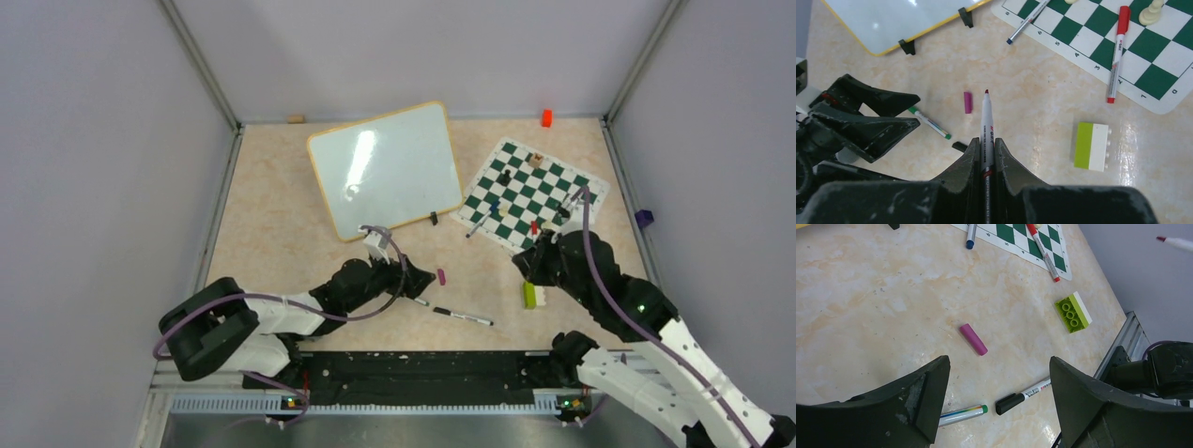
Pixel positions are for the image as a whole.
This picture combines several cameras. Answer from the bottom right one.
how far is the small magenta cap located at (973, 338) away from the gripper tips
Answer:
0.089 m
is the green-ended pen located at (962, 414) more right than the gripper fingers
Return a boolean.
Answer:
false
tcp to the black-capped marker located at (1020, 398) along the approach axis, how far
Answer:
0.020 m
do i go right to grab the black-capped marker located at (1020, 398)? Return a boolean.
Answer:
true
